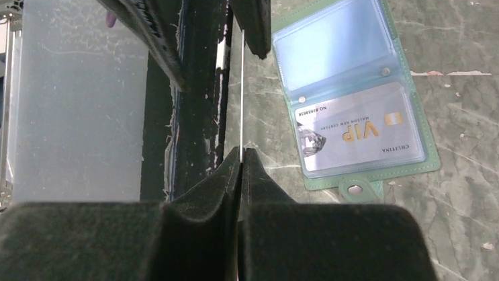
**Before I go further, how long is the pale VIP credit card?**
My estimate is 9.2 cm.

**Find the true width of the pale VIP credit card.**
Approximately 6.0 cm.

